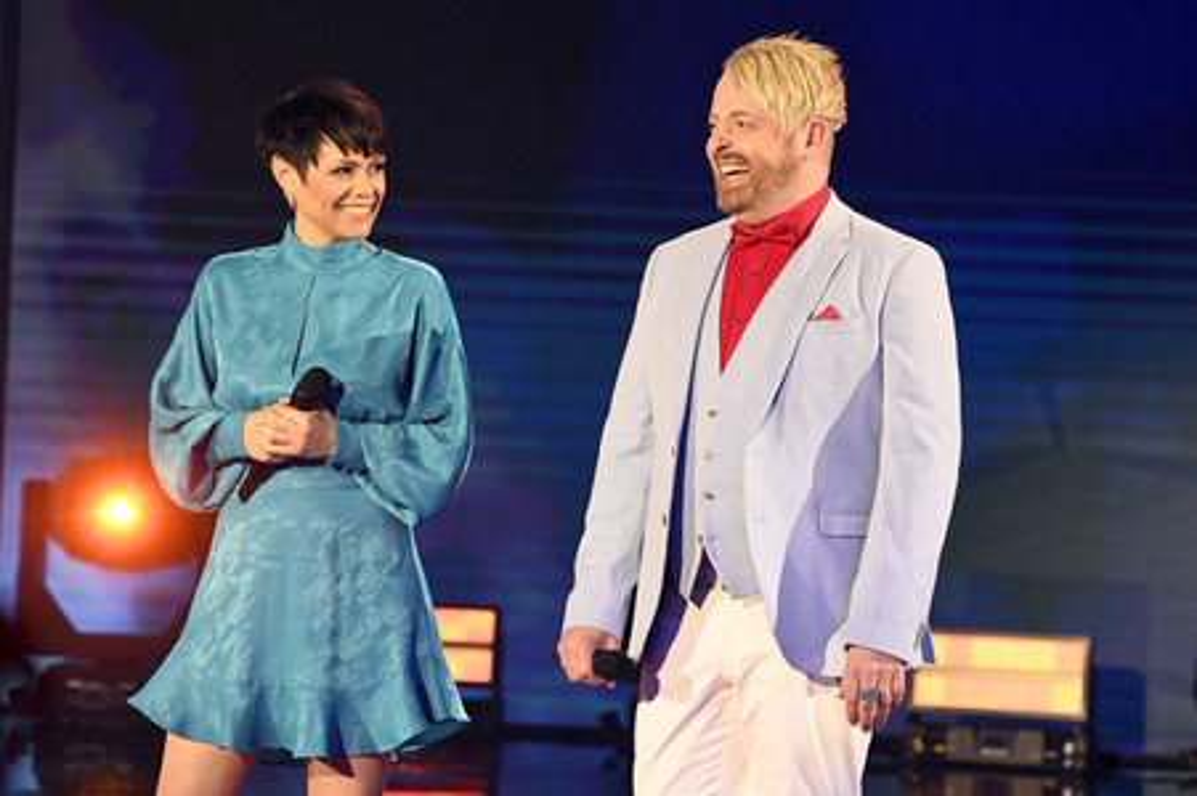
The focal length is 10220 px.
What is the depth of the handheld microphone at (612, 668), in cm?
1520.0
